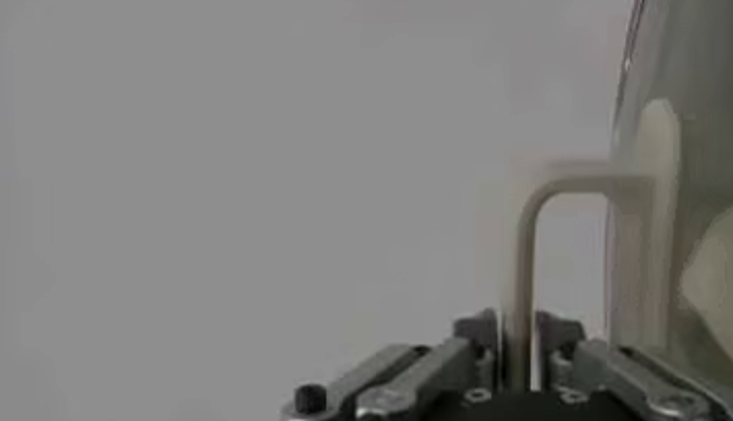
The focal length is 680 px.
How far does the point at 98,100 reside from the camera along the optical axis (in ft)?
1.64

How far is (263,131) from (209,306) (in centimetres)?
13.9

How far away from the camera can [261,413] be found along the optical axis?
1.789 ft

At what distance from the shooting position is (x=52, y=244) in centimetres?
53.8

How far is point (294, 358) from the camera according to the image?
530 mm

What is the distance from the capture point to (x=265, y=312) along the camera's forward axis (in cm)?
52.4

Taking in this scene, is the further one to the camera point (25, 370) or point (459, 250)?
point (25, 370)

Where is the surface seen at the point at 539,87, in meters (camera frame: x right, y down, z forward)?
(0.120, -0.085, 0.455)

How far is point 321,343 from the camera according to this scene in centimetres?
52.4

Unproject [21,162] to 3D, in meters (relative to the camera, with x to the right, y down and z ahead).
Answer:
(-0.242, -0.036, 0.527)

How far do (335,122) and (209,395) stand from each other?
0.761ft

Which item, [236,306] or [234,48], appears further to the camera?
[236,306]

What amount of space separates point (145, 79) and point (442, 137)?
0.21 m

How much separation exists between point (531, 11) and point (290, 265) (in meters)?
0.25

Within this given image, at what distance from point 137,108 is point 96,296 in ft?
0.49

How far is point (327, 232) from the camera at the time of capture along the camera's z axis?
0.50m

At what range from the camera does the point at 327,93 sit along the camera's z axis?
474 millimetres

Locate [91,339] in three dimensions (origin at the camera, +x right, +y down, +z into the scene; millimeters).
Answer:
(-202, 95, 554)

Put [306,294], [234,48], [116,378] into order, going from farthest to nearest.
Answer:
[116,378], [306,294], [234,48]

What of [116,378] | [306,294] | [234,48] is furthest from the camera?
[116,378]

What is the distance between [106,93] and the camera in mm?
495

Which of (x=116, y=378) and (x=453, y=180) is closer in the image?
(x=453, y=180)

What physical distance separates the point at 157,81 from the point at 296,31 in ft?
0.33
